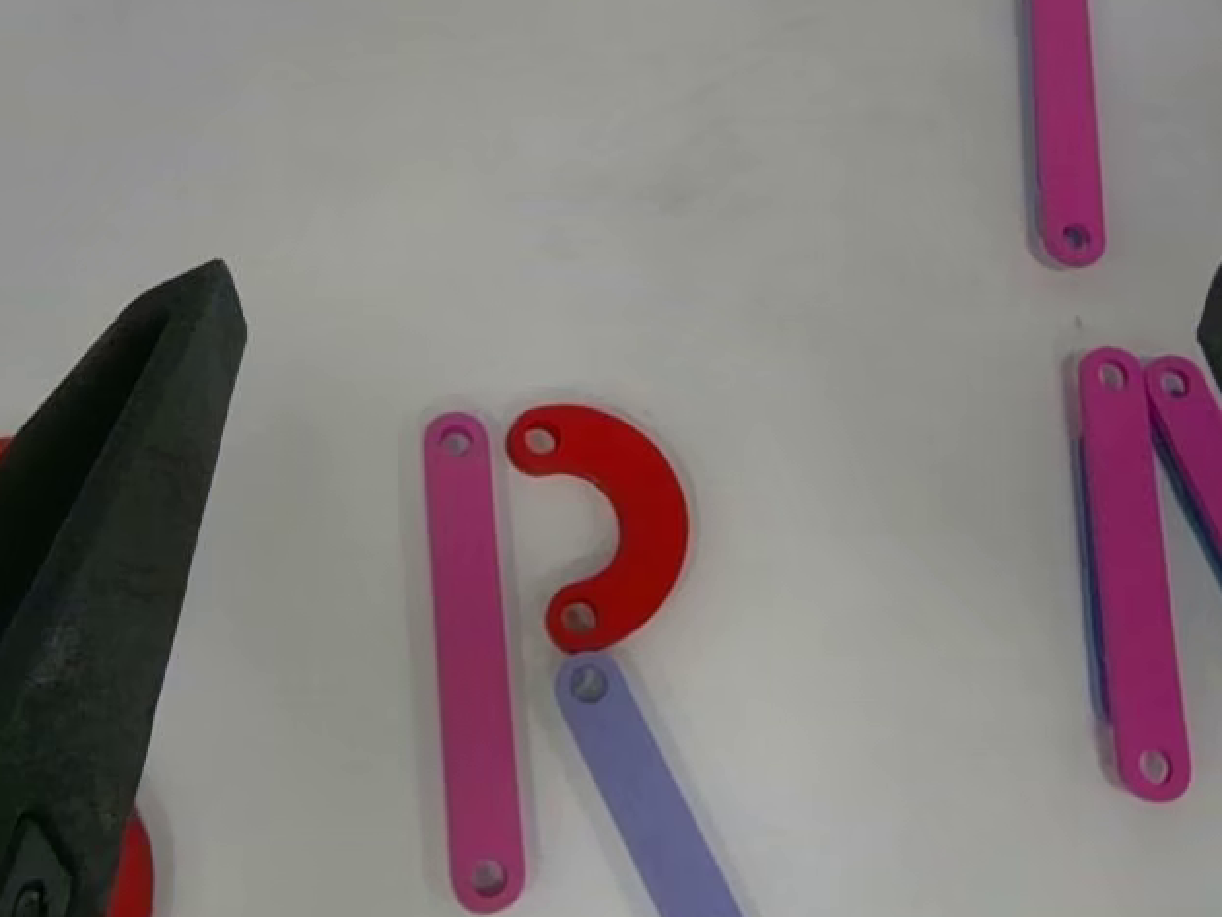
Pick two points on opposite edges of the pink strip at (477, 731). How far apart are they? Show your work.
True span: about 12.9 cm
Opposite edges: (458, 412), (489, 912)
Span in the image = sqrt((489 - 458)^2 + (912 - 412)^2) = 501 px
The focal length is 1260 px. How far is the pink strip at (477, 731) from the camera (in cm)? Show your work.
Distance from the camera = focal length * true span / span in the image = 1260 * 12.9 / 501 = 32.4 cm
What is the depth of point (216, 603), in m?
0.33
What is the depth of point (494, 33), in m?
0.41
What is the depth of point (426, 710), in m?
0.33
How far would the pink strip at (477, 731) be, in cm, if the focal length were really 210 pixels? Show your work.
Distance from the camera = focal length * true span / span in the image = 210 * 12.9 / 501 = 5.4 cm
